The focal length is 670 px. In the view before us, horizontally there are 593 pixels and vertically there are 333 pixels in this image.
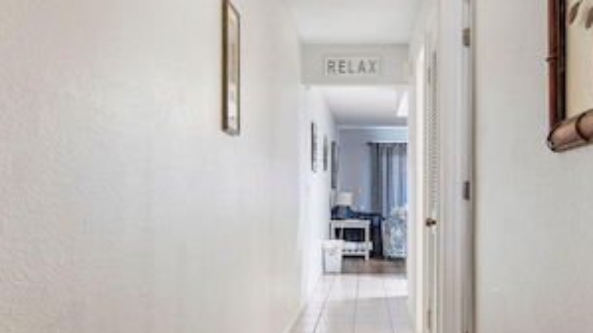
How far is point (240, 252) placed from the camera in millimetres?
3081

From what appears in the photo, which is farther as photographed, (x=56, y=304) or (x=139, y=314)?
(x=139, y=314)

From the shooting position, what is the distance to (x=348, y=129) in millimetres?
12656

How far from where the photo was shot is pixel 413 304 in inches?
203

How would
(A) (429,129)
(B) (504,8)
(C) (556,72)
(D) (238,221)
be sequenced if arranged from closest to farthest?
(C) (556,72) < (B) (504,8) < (D) (238,221) < (A) (429,129)

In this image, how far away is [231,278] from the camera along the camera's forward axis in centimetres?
286

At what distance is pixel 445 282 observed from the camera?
3145 millimetres

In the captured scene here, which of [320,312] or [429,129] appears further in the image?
[320,312]

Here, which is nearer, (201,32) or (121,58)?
(121,58)

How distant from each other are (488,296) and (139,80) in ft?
3.80

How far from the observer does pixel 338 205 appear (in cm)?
1071

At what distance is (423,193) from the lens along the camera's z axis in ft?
15.0

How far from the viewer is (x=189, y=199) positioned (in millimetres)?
2184

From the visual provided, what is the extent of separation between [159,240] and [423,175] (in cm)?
293

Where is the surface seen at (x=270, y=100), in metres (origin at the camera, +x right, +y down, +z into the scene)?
(-0.14, -0.40, 4.06)

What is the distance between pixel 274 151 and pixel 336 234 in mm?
6260

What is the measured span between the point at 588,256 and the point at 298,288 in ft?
14.8

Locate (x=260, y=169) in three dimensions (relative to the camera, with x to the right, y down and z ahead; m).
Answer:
(-0.18, 0.01, 3.66)

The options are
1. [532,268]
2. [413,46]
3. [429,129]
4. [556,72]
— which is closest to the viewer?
[556,72]

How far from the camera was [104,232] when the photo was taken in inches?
58.9

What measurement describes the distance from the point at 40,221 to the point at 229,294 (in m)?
1.68

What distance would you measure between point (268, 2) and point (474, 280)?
7.61 ft

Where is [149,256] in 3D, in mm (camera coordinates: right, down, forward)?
(-371, 230, 1805)
